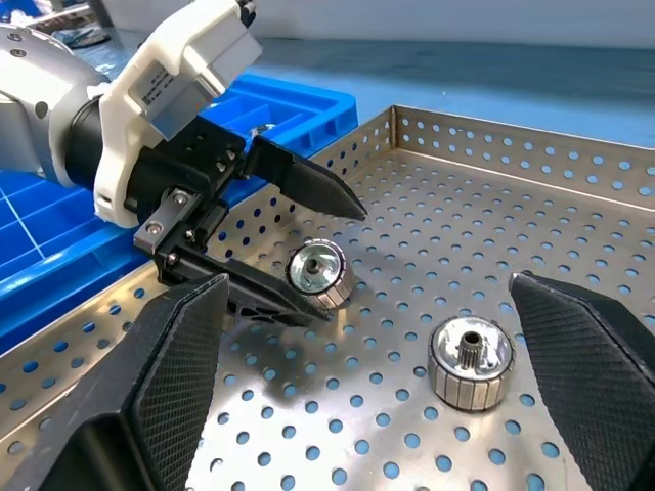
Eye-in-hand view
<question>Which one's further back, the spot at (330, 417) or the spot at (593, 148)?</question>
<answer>The spot at (593, 148)</answer>
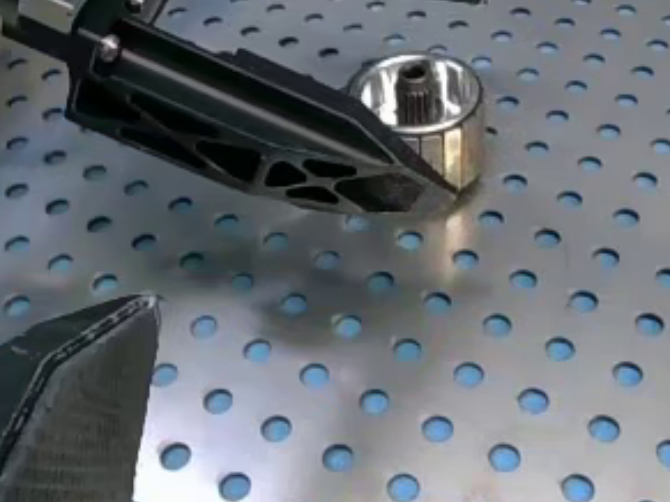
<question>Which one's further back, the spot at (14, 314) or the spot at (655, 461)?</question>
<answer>The spot at (14, 314)</answer>
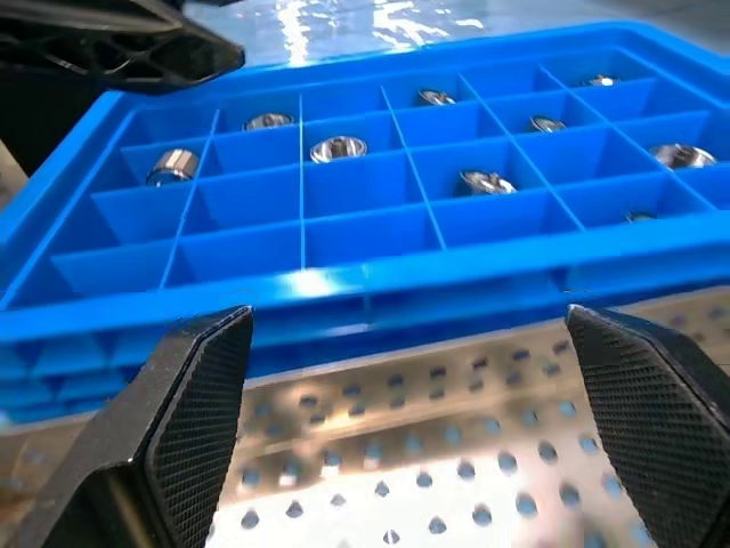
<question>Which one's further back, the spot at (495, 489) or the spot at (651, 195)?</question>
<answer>The spot at (651, 195)</answer>
